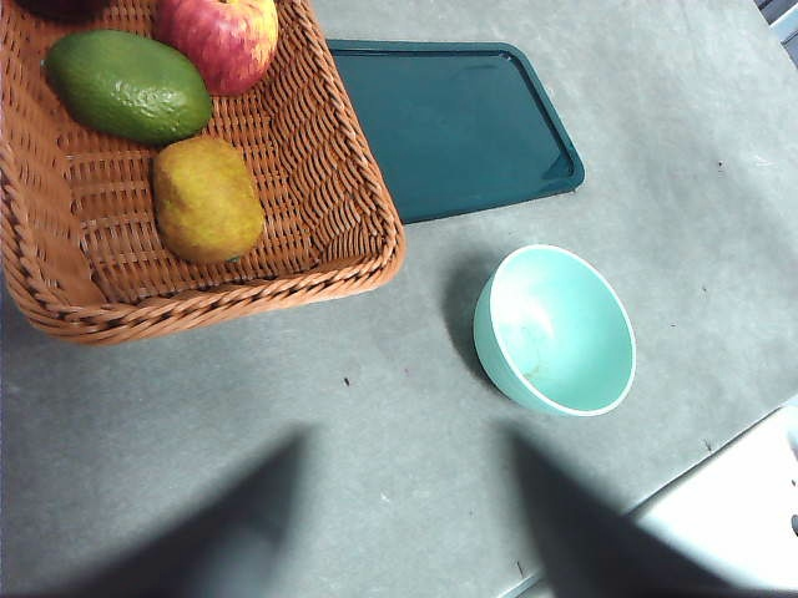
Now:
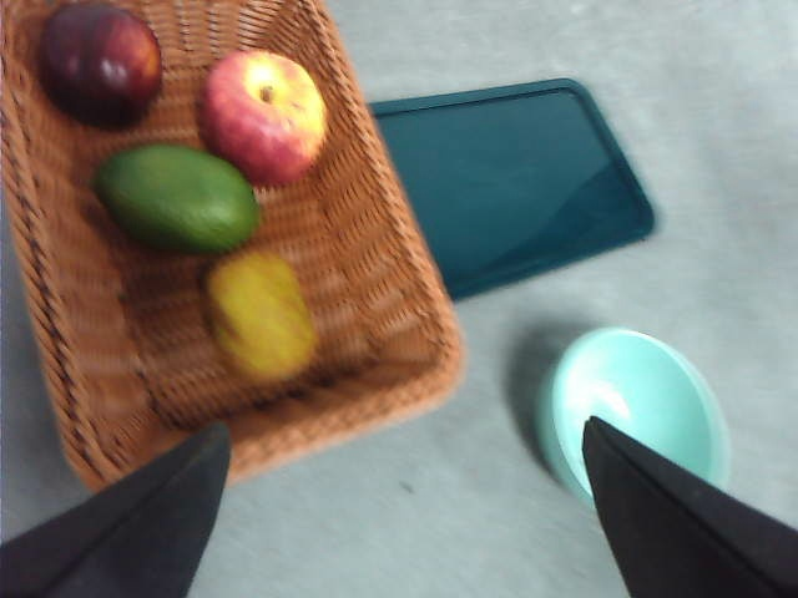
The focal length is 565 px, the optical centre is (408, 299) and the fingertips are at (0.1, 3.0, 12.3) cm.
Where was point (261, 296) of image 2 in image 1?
[210, 171]
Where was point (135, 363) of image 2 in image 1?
[79, 238]
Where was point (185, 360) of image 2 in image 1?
[129, 243]
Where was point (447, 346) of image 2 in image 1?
[387, 237]
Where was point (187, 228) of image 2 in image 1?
[139, 106]
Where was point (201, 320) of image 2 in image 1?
[148, 209]
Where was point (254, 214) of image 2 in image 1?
[207, 105]
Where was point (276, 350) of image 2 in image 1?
[222, 223]
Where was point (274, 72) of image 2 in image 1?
out of view
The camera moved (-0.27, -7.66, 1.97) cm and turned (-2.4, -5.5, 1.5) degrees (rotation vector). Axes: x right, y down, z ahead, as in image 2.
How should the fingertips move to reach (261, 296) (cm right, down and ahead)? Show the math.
Same point in image 1: (210, 171)
Lens distortion: small
Without the rotation = (210, 171) rotated by (2.4, 5.5, -1.5) degrees = (264, 154)
Parallax in y = 154 - 296 = -142 px
Pixels from centre = 154 - 299 = -145 px
Depth = (focal length * move down - pixels from centre * move ahead) / parallax = (565 * (-7.66) - (-145) * 1.97) / (-142) = (-4327.9 - (-285.65)) / (-142) = -4042.25 / (-142) = 28.5 cm
Right of the camera = (x - centre x) * depth / focal length = (261 - 408) * 28.5 / 565 = -7.4 cm
Down from the camera = (y - centre y) * depth / focal length = (296 - 299) * 28.5 / 565 = -0.2 cm
From the fingertips = (right, down, depth) - fingertips = (-7.4, -0.2, 28.5) - (0.1, 3.0, 12.3) = (-7.5, -3.2, 16.2) cm
Between the fingers? no
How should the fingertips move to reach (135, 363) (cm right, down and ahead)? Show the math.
Same point in image 1: (79, 238)
Lens distortion: small
Without the rotation = (79, 238) rotated by (2.4, 5.5, -1.5) degrees = (145, 225)
Parallax in y = 225 - 363 = -138 px
Pixels from centre = 225 - 299 = -74 px
Depth = (focal length * move down - pixels from centre * move ahead) / parallax = (565 * (-7.66) - (-74) * 1.97) / (-138) = (-4327.9 - (-145.78)) / (-138) = -4182.12 / (-138) = 30.3 cm
Right of the camera = (x - centre x) * depth / focal length = (135 - 408) * 30.3 / 565 = -14.6 cm
Down from the camera = (y - centre y) * depth / focal length = (363 - 299) * 30.3 / 565 = 3.4 cm
From the fingertips = (right, down, depth) - fingertips = (-14.6, 3.4, 30.3) - (0.1, 3.0, 12.3) = (-14.7, 0.4, 18.0) cm
Between the fingers? no
